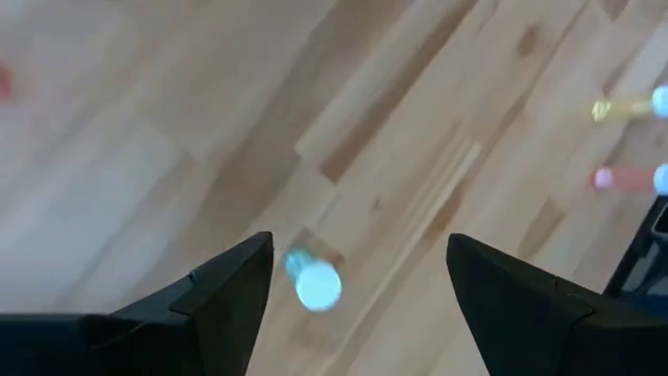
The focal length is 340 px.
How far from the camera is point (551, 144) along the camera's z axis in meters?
0.334

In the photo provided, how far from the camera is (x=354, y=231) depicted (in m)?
0.273

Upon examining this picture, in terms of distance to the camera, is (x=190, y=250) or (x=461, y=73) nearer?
(x=190, y=250)

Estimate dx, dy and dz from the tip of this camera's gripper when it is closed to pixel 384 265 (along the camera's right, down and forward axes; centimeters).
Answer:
(3.0, 4.3, 17.4)

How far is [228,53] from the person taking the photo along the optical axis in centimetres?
23.5

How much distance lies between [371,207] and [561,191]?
211 millimetres

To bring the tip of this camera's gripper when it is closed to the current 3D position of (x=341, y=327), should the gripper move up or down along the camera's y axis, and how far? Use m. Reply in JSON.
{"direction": "down", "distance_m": 0.092}

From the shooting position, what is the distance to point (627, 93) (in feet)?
1.193

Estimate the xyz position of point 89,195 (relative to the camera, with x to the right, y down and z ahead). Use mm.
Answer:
(-158, 3, 214)

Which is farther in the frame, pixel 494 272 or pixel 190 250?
pixel 190 250

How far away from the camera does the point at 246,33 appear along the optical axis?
238mm

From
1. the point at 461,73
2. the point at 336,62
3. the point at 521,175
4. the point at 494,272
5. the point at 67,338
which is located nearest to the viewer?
the point at 67,338

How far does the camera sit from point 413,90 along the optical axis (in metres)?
0.282

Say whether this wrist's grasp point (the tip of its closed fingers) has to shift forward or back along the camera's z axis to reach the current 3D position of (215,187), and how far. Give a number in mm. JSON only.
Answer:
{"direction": "forward", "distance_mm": 129}

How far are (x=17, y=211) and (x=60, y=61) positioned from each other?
0.312 ft

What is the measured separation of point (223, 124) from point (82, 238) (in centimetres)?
11.6

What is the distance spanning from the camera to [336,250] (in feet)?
0.884

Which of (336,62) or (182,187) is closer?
(182,187)

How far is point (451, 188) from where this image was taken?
11.80 inches

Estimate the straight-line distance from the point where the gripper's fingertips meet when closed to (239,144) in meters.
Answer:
0.163

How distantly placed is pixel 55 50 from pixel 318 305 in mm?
223

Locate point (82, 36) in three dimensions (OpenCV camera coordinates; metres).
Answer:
(-0.158, -0.096, 0.208)

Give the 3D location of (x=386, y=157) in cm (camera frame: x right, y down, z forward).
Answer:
(4.1, -2.8, 27.8)

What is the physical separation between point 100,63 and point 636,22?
50.6cm

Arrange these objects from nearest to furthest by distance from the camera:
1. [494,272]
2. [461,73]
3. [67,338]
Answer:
[67,338] → [494,272] → [461,73]

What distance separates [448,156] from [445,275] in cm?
10.6

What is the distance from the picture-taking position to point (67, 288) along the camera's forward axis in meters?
0.213
